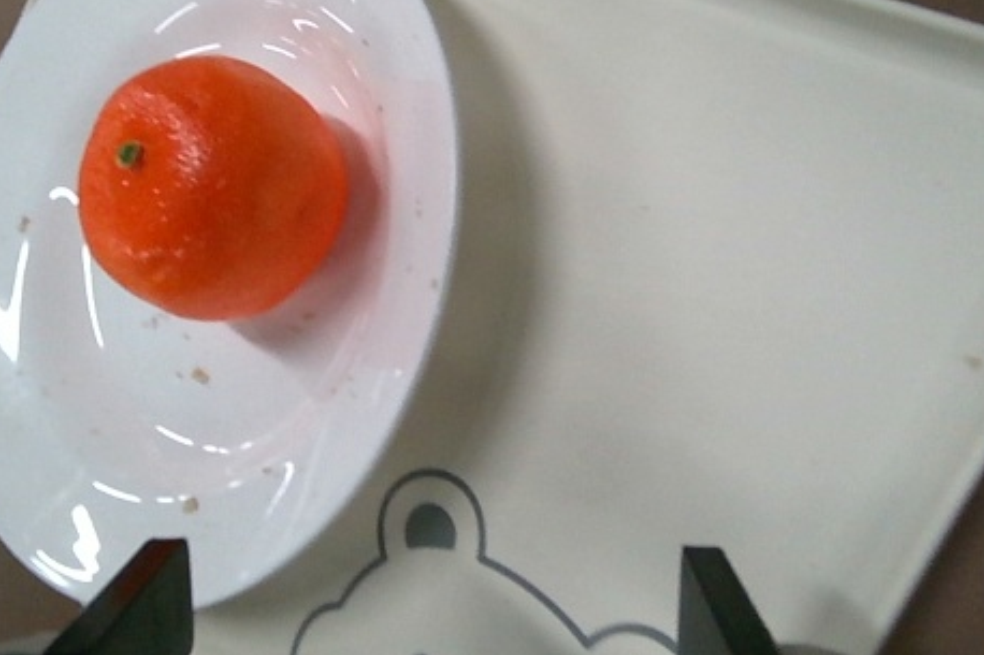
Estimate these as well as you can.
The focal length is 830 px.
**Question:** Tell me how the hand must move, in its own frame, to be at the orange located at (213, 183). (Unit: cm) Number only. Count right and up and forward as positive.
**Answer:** (-6.2, 7.3, 6.0)

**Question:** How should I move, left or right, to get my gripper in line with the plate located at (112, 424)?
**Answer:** left

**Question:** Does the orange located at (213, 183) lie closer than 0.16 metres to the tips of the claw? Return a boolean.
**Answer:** true

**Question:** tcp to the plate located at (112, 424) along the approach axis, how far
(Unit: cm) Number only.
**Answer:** 12.1

